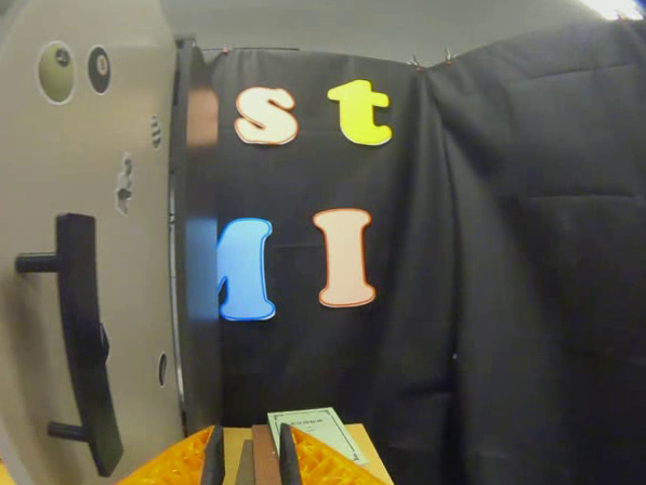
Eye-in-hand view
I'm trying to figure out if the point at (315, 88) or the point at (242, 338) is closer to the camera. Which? point at (242, 338)
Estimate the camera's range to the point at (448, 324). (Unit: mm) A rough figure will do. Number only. 941
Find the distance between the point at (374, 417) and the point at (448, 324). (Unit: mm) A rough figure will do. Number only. 371
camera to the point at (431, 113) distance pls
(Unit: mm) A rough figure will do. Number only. 1086
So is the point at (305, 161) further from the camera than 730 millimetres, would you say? yes
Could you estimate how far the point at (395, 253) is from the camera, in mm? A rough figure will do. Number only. 990
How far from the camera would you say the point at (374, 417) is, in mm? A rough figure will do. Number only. 888
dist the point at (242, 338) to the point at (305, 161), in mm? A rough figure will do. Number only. 576
